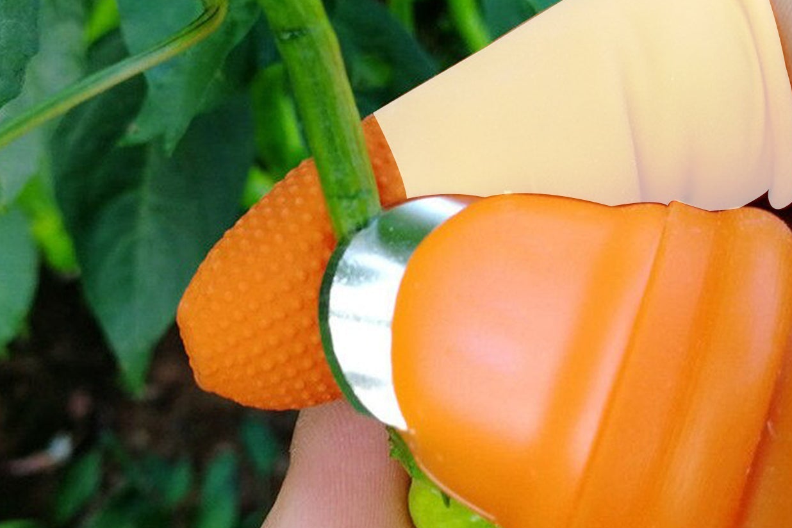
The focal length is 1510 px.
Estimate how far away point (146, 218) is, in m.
0.199
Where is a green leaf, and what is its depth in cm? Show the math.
Position in the image: (143, 211)
Opposite edges: (126, 379), (141, 84)
Apparent size = √((141 - 126)² + (379 - 84)²) = 295 px
Real size ≈ 3.9 cm
Distance = focal length × real size / apparent size = 1510 × 3.9 / 295 = 20.0 cm
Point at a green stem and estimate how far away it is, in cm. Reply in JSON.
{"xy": [299, 54], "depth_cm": 12.0}
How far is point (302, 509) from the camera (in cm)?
16.8
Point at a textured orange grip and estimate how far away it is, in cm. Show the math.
Position in the image: (273, 293)
Opposite edges: (227, 396), (368, 117)
Apparent size = √((368 - 227)² + (396 - 117)²) = 313 px
Real size ≈ 2.8 cm
Distance = focal length × real size / apparent size = 1510 × 2.8 / 313 = 13.5 cm
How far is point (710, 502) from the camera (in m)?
0.117
